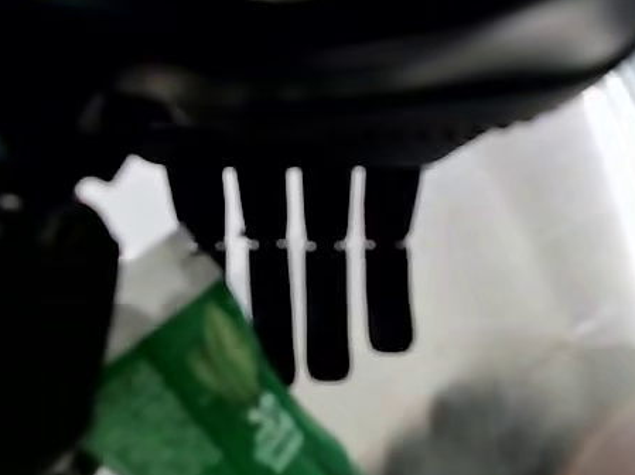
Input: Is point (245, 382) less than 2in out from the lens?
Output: no
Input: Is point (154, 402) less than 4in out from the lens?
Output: yes
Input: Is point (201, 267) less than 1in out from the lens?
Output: no
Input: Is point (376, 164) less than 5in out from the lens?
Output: yes
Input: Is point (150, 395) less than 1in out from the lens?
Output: no
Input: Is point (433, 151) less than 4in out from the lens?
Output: yes
